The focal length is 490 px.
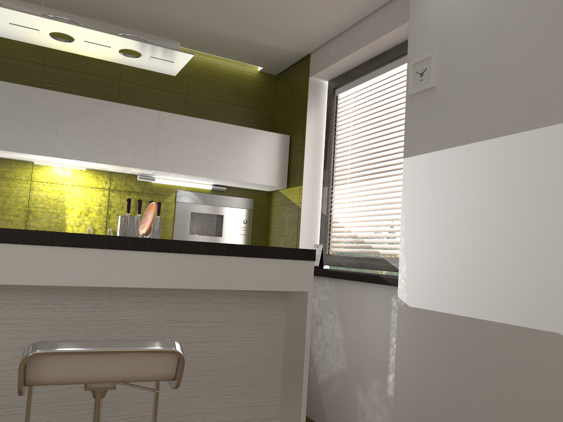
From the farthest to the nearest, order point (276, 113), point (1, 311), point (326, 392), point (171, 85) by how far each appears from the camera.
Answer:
point (276, 113) > point (171, 85) > point (326, 392) > point (1, 311)

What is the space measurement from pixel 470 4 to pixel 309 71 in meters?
1.68

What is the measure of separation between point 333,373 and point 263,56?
2.45m

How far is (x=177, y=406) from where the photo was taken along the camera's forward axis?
84.6 inches

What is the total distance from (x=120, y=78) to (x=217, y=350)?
7.76 ft

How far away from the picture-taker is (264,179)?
12.5ft

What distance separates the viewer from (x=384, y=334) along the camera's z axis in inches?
107

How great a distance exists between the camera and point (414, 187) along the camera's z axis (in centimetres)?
247

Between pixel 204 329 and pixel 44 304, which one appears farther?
pixel 204 329

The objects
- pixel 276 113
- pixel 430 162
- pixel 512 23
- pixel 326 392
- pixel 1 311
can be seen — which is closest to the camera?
pixel 1 311

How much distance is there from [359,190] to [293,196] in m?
0.62

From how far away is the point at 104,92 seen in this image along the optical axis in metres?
3.62

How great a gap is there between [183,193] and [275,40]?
1.36 meters

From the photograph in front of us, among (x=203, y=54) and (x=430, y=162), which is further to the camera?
(x=203, y=54)

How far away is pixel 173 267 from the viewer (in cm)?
196

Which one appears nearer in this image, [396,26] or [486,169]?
[486,169]

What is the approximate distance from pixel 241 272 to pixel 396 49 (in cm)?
189

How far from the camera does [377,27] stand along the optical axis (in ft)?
10.0

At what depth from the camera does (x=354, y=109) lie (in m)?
12.1

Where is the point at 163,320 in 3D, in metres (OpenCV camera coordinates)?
(-0.52, 0.48, 2.14)

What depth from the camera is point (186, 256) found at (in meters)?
1.99

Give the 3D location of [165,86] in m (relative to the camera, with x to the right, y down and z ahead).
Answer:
(-0.91, -0.98, 3.83)

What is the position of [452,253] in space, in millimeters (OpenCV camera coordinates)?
(775, 190, 2206)
